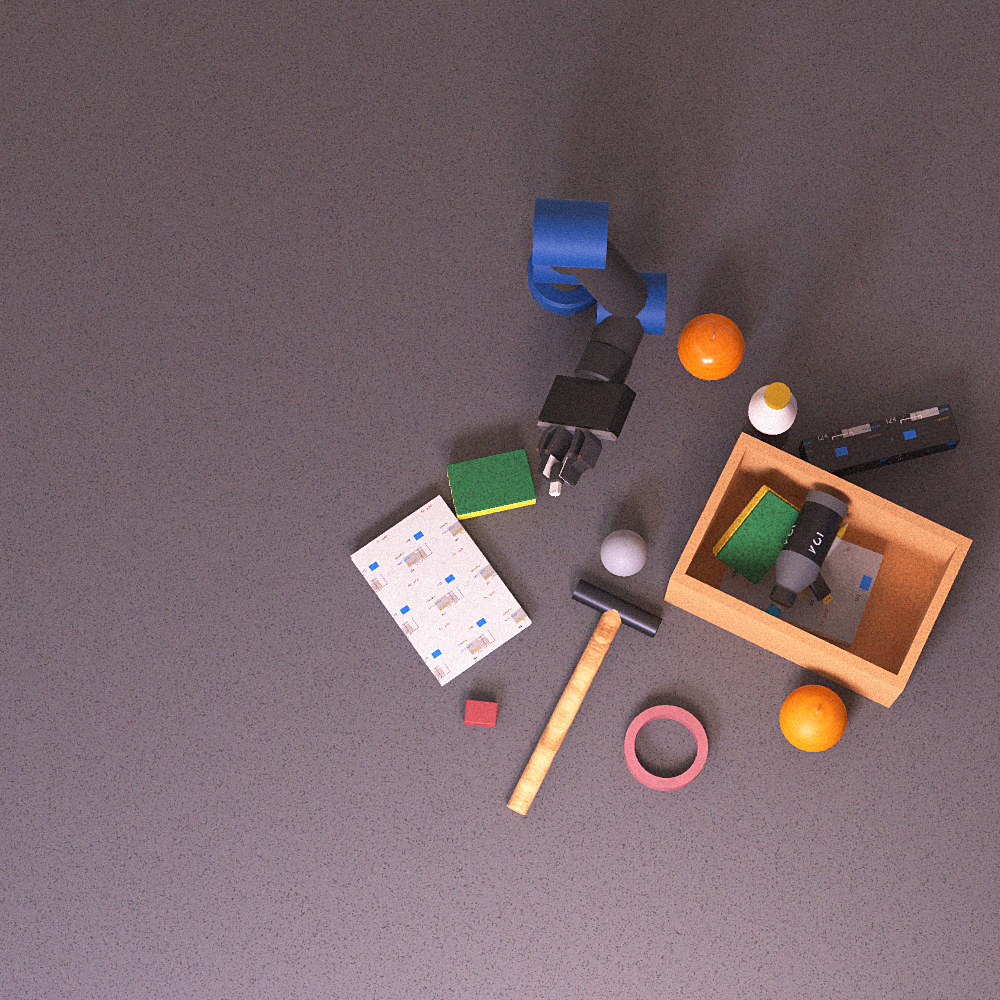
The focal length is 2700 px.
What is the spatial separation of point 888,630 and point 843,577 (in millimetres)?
85

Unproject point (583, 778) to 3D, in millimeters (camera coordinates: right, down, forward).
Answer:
(100, 334, 3235)

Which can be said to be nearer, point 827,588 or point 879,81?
point 827,588

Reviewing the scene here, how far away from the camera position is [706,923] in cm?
319.3

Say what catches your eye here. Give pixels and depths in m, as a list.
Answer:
- block [481, 713]: 3.232 m
- bottle [807, 545]: 3.172 m

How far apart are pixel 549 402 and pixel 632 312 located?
0.487ft

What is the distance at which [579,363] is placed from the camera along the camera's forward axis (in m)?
3.248

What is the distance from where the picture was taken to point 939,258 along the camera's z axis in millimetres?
3394

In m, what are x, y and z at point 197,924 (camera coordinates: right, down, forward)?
(-0.358, 0.502, 3.194)

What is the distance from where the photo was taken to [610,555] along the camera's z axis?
3250 millimetres

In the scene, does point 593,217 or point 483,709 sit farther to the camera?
point 483,709

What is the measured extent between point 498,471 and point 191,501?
0.380 metres

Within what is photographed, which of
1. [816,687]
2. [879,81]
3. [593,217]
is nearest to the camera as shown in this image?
[593,217]

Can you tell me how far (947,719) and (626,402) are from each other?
1.787 ft

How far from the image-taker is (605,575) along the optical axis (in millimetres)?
3296

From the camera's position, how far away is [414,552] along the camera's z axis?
3.285 m

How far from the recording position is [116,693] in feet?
10.700

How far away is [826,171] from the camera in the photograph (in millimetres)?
3423
